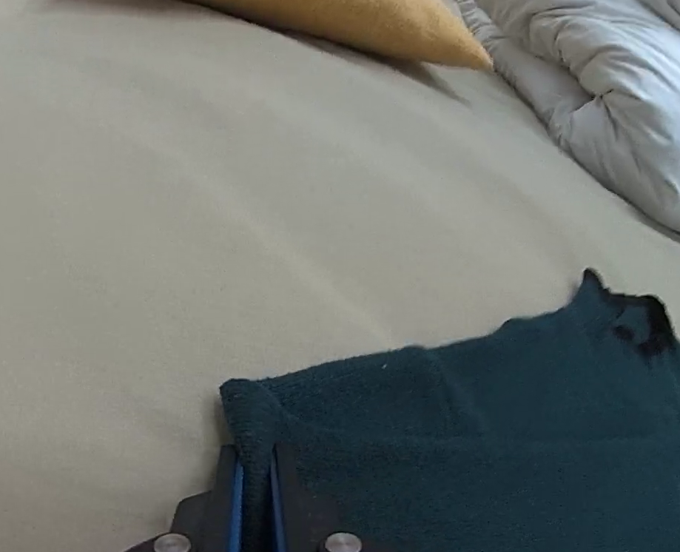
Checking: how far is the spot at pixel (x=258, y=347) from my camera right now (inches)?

From the viewpoint of this photo, the spot at pixel (x=258, y=347) is 5 in away.

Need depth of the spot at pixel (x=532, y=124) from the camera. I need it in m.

The depth of the spot at pixel (x=532, y=124) is 0.52 m.

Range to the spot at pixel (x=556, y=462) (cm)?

From the lens, the spot at pixel (x=556, y=462) is about 15 cm away.

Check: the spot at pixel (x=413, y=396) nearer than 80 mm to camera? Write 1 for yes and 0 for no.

0

